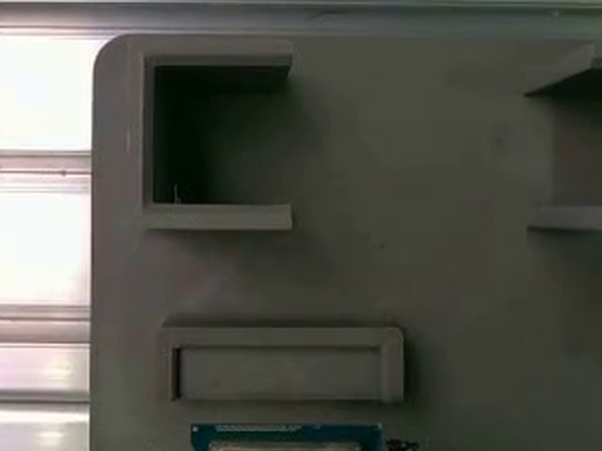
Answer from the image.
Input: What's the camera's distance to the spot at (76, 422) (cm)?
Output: 20.2
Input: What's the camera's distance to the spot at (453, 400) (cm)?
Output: 20.2
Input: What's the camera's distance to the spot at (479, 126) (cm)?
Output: 20.0
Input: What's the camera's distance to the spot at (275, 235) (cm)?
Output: 19.6
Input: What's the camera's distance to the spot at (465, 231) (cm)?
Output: 20.0
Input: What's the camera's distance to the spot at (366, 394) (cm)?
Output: 19.0
